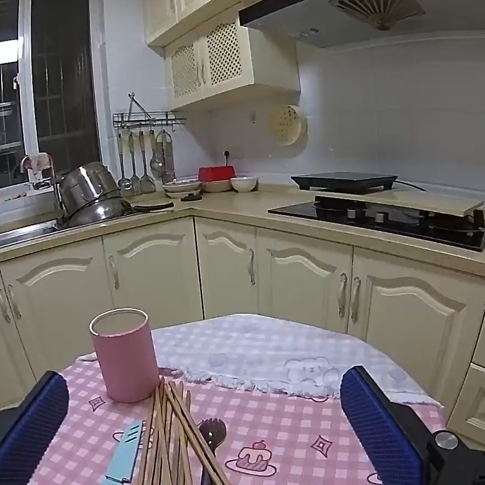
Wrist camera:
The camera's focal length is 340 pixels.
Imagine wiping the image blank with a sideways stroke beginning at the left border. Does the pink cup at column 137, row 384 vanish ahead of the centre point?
yes
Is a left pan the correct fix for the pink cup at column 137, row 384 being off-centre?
yes
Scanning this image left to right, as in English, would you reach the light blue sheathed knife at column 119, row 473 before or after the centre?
before
